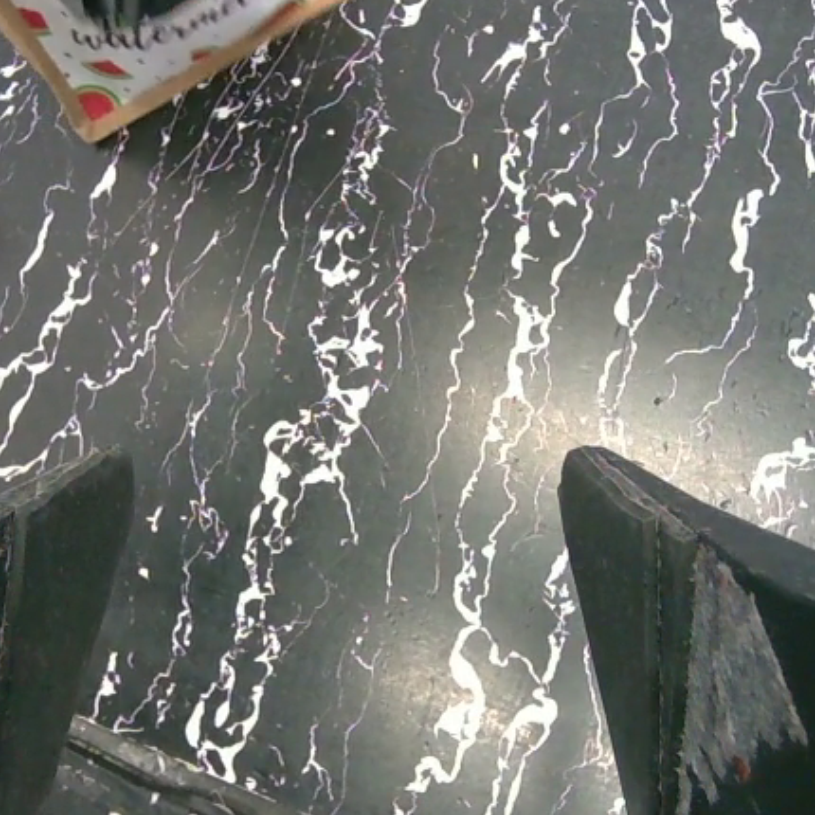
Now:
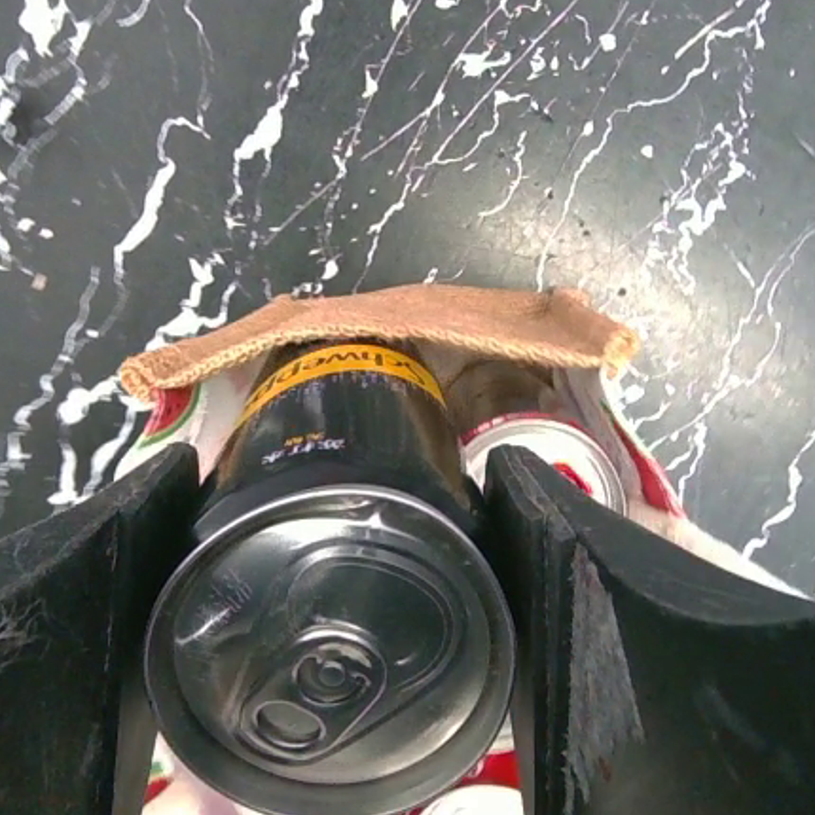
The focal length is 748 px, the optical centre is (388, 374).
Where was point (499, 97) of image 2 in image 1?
[240, 126]
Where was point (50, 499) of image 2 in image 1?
out of view
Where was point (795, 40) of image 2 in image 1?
[399, 55]
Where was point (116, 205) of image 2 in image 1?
[19, 245]
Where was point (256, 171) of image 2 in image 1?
[103, 203]
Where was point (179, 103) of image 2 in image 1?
[54, 177]
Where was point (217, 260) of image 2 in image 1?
[82, 262]
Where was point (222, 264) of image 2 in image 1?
[86, 263]
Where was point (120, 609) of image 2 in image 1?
on the gripper
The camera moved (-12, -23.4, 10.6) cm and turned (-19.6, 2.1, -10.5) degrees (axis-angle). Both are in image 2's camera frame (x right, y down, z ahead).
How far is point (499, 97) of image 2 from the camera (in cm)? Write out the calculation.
Same point in image 1: (240, 126)
Lens distortion: small
Without the rotation = (240, 126) rotated by (19.6, -2.1, 10.5) degrees = (262, -245)
Disparity in y = -245 − 97 = -342 px
Pixels from centre = -245 − 374 = -619 px
Depth = (focal length × move down − pixels from centre × move ahead) / disparity = (748 × (-23.4) − (-619) × 10.6) / (-342) = (-17503.2 − (-6561.4)) / (-342) = -10941.8 / (-342) = 32.0 cm
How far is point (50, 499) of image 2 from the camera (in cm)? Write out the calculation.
Same point in image 1: out of view, so can't triangulate
Depth ≈ 37.8 cm
